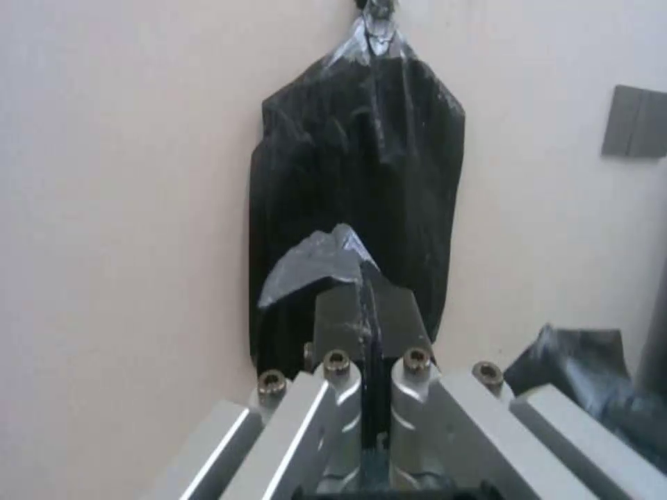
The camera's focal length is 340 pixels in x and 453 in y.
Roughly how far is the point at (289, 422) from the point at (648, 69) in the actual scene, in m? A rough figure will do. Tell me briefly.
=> About 0.78 m, straight-line.
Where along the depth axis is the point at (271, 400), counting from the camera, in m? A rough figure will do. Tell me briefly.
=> It's 0.09 m away.
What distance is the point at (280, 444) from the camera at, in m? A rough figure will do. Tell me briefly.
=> 0.07 m.
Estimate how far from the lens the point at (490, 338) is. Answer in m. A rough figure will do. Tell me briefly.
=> 0.59 m from the camera.
